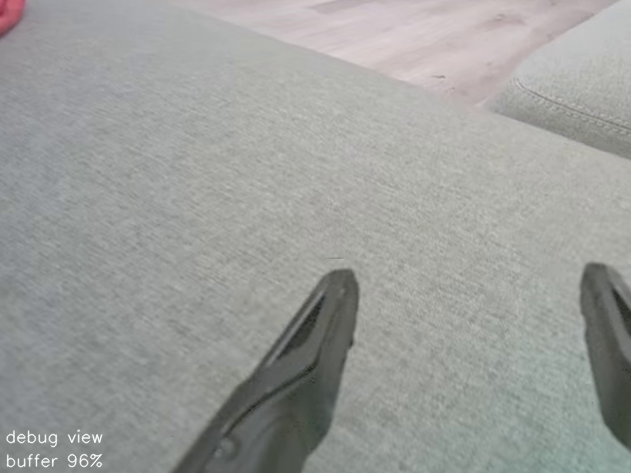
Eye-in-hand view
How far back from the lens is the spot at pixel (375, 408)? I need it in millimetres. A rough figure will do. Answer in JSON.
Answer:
{"value_mm": 129}
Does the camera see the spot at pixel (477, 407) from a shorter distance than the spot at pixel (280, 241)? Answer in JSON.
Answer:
{"value": true}
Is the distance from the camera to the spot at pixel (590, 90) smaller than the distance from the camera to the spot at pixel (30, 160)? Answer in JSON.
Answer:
{"value": false}
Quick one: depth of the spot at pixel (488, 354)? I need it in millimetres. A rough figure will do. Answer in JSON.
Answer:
{"value_mm": 141}
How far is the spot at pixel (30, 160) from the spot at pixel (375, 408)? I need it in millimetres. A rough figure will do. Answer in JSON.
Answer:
{"value_mm": 161}
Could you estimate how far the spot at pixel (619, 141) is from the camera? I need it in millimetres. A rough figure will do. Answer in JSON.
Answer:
{"value_mm": 387}
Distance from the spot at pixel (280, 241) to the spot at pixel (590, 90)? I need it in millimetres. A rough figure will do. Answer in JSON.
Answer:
{"value_mm": 347}
